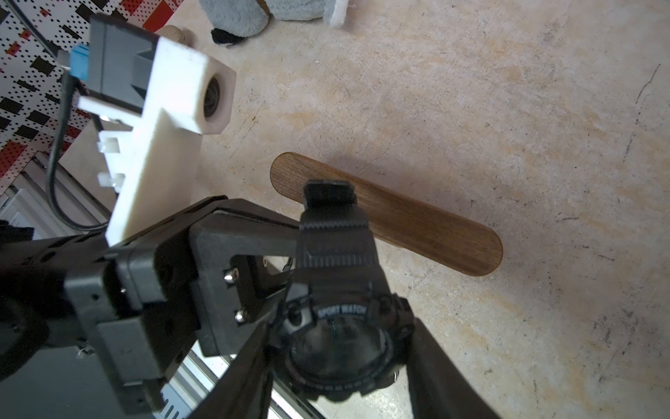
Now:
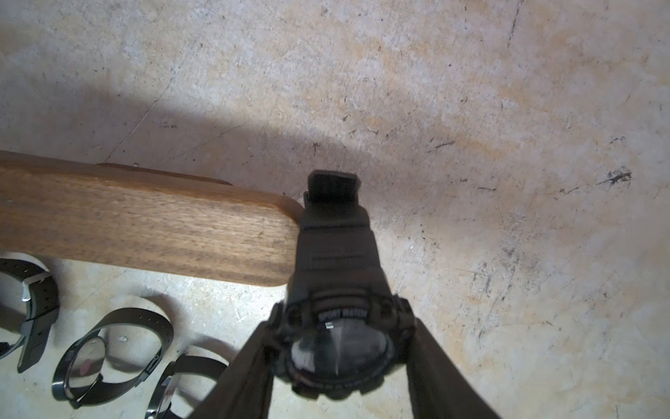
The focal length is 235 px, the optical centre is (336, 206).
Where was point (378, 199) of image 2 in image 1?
[515, 246]
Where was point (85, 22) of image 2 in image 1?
[347, 114]
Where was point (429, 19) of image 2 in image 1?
[561, 138]
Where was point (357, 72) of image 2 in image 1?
[506, 162]
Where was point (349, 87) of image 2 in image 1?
[499, 169]
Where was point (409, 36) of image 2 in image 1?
[545, 146]
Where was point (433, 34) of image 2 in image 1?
[563, 147]
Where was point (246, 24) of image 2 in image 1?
[437, 126]
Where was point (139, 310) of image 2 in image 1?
hidden
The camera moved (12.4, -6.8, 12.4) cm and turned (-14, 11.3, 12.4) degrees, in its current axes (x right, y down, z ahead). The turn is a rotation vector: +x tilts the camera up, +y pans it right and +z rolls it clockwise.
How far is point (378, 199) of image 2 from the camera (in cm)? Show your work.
Match in image 1: (515, 246)
Lens distortion: small
With the camera's turn undone = (515, 246) rotated by (14, -11.3, -12.4) degrees = (450, 157)
Shift in x = 450 − 378 = 72 px
Pixels from centre = 450 − 336 = 114 px
Depth = (focal length × move right − pixels from centre × move ahead) / shift = (235 × 12.4 − 114 × 12.4) / 72 = (2914 − 1413.6) / 72 = 1500.4 / 72 = 20.8 cm
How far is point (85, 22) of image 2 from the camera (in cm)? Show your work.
Match in image 1: (347, 114)
Lens distortion: small, but non-square pixels can throw off triangulation
Estimated depth ≈ 19.8 cm
